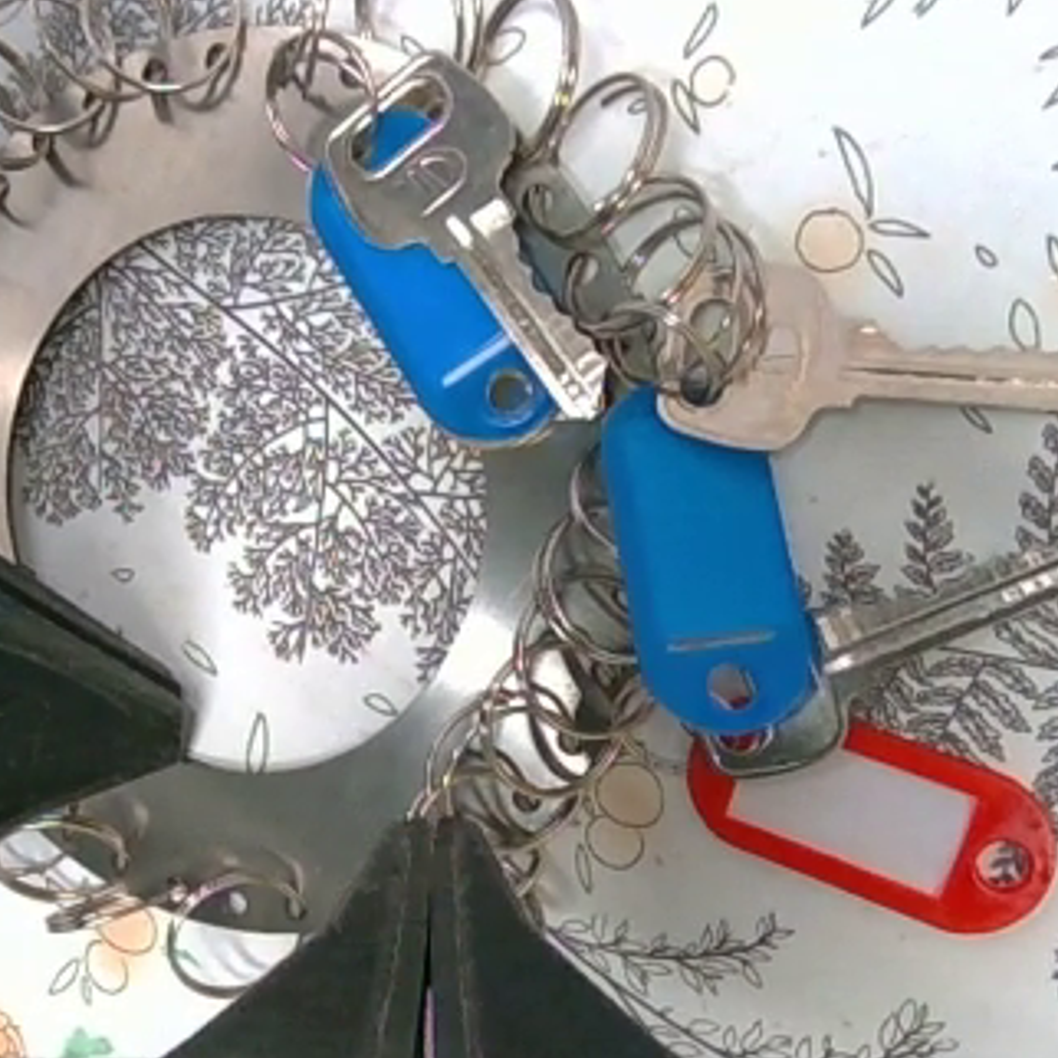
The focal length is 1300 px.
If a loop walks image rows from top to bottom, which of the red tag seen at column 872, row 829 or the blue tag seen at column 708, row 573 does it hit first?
The blue tag
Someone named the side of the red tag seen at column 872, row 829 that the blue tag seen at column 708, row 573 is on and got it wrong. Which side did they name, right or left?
Right
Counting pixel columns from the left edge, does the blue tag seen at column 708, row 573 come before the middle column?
No
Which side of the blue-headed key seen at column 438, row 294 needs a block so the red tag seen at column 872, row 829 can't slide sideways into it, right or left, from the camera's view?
Right
